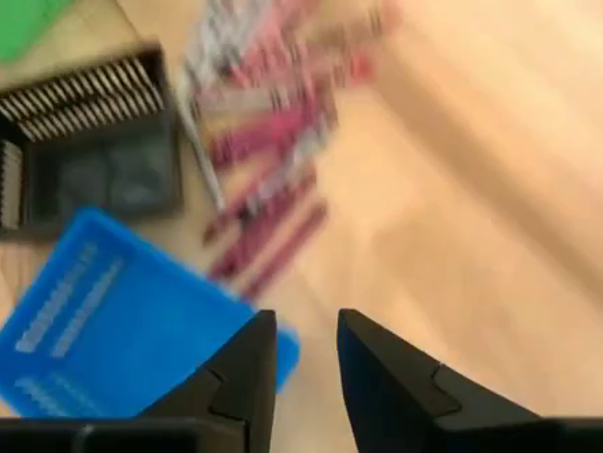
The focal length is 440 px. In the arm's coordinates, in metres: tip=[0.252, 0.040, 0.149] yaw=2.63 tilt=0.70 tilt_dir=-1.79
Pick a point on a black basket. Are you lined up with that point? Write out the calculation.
Black basket: pixel (67, 149)
Going straight down, the gripper lands at: (353, 363)
Error right in the image ≈ -0.212 m
Error up in the image ≈ 0.163 m
Image right, in the arm's axes = (cos(yaw), sin(yaw)) = (cos(2.63), sin(2.63)) = (-0.872, 0.490)
Image up, in the arm's axes = (-sin(yaw), cos(yaw)) = (-0.490, -0.872)
Move = error right × image right + error up × image up = -0.212 × (-0.872, 0.490) + 0.163 × (-0.490, -0.872) = (0.105, -0.246) m
New position = tip + move = (0.252, 0.040) + (0.105, -0.246) = (0.357, -0.206) m
Length of the move = √(0.105² + (-0.246)²) = 0.267 m
Lined up (within 0.02 m)? 0.267 ≥ 0.02, so no
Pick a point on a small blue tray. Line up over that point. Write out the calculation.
Small blue tray: pixel (122, 320)
Going straight down, the gripper lands at: (353, 363)
Error right in the image ≈ -0.150 m
Error up in the image ≈ 0.028 m
Image right, in the arm's axes = (cos(yaw), sin(yaw)) = (cos(2.63), sin(2.63)) = (-0.872, 0.490)
Image up, in the arm's axes = (-sin(yaw), cos(yaw)) = (-0.490, -0.872)
Move = error right × image right + error up × image up = -0.150 × (-0.872, 0.490) + 0.028 × (-0.490, -0.872) = (0.117, -0.098) m
New position = tip + move = (0.252, 0.040) + (0.117, -0.098) = (0.369, -0.058) m
Length of the move = √(0.117² + (-0.098)²) = 0.153 m
Lined up before moving (within 0.02 m)? 0.153 ≥ 0.02, so no
